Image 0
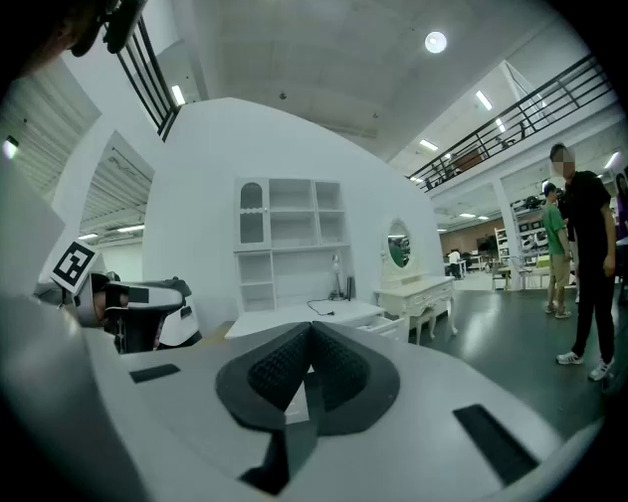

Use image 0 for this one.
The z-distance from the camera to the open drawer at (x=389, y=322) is 85 centimetres.
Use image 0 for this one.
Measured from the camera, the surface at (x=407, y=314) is 121 centimetres away.
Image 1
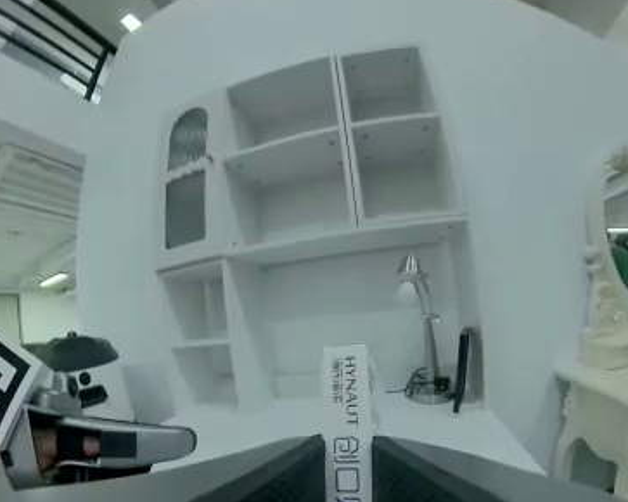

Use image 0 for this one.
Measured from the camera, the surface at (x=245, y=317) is 103 centimetres away.
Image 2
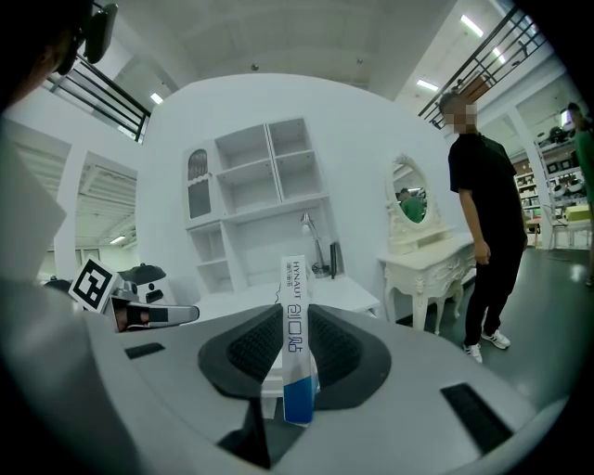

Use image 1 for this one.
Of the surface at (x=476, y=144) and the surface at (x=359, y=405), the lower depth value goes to the surface at (x=359, y=405).
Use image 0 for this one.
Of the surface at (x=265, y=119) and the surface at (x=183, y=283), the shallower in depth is the surface at (x=183, y=283).
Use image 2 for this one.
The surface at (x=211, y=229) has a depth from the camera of 94 centimetres.
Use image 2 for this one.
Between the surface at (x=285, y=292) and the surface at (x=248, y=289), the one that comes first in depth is the surface at (x=285, y=292).
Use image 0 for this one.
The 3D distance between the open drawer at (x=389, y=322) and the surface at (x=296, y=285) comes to 87 centimetres.
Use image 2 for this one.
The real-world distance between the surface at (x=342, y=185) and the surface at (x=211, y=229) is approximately 107 centimetres.
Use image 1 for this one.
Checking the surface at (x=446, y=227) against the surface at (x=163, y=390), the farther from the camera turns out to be the surface at (x=163, y=390).
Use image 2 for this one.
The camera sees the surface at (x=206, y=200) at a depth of 83 centimetres.
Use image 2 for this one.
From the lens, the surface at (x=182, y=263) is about 104 centimetres away.
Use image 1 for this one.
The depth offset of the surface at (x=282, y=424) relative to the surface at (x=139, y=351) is -46 centimetres.
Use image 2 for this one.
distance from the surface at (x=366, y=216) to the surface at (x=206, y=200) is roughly 119 centimetres
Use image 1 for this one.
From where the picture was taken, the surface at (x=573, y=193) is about 73 centimetres away.
